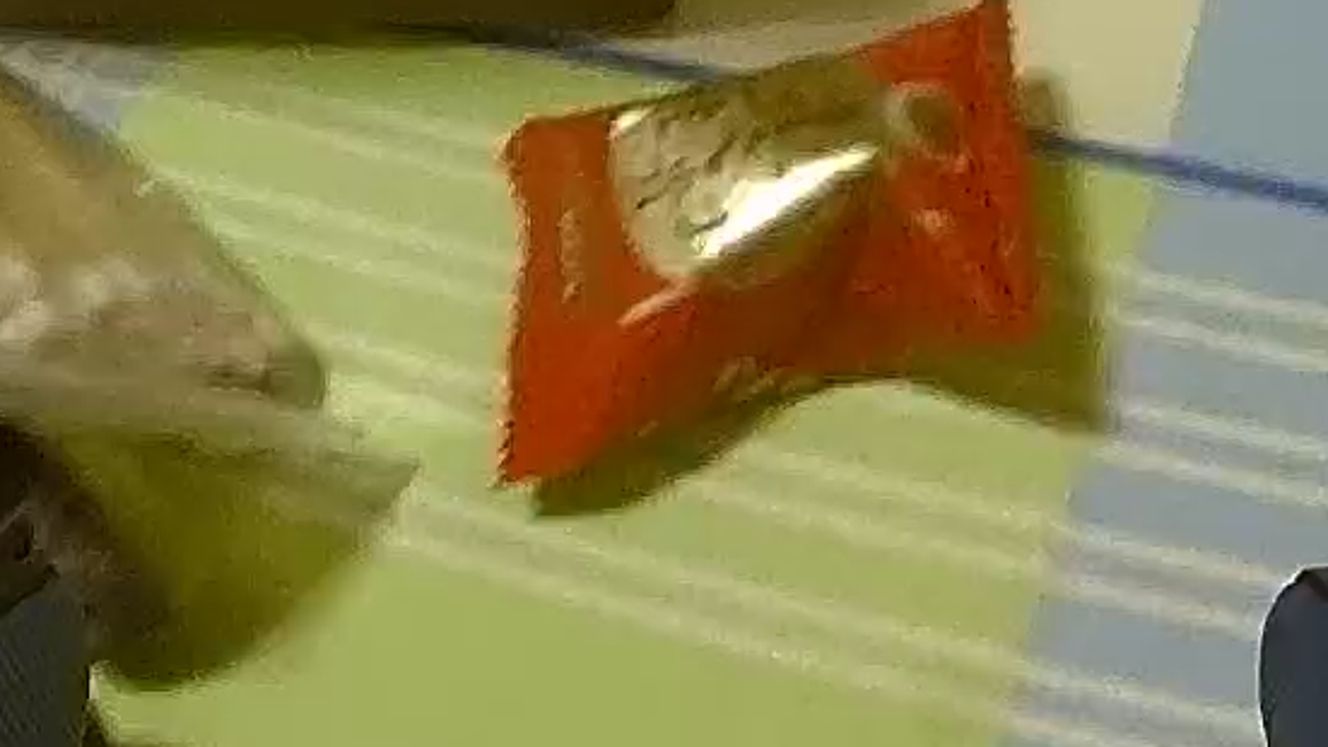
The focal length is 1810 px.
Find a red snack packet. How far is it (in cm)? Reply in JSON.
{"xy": [820, 215], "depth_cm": 20.3}
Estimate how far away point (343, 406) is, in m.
0.228
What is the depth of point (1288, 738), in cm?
12.8
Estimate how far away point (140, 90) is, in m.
0.264
